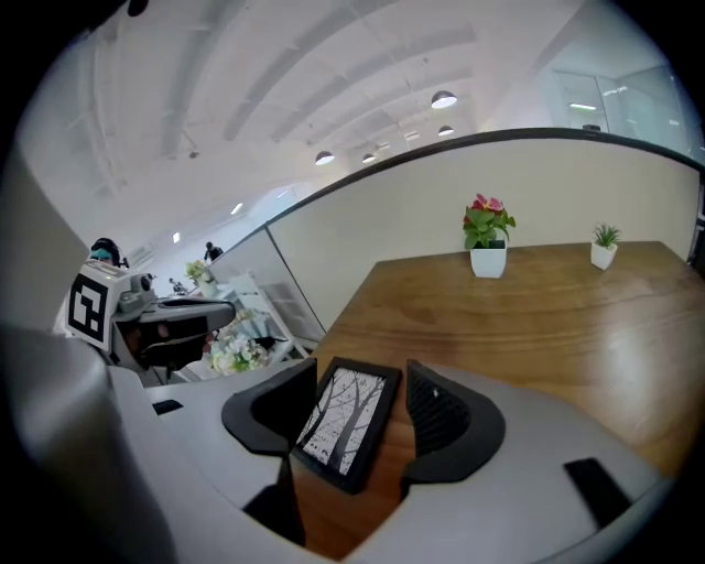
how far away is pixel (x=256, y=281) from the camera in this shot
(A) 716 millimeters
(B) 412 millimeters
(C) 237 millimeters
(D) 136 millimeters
(A) 716 millimeters
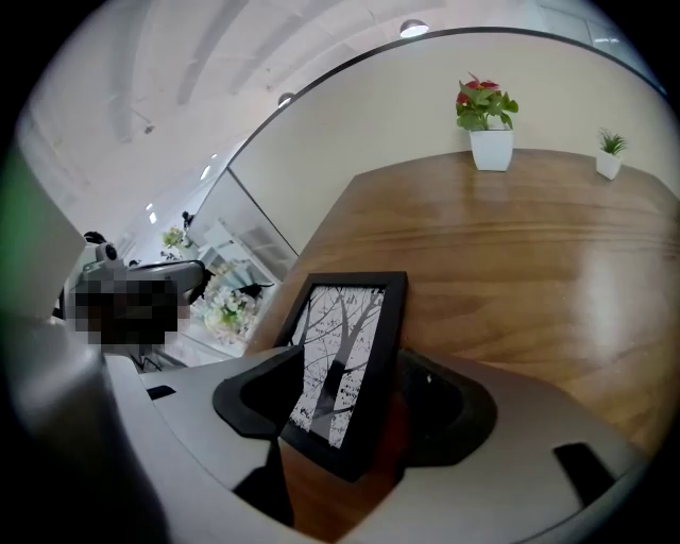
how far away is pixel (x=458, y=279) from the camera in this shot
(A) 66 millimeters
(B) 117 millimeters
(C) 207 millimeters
(B) 117 millimeters
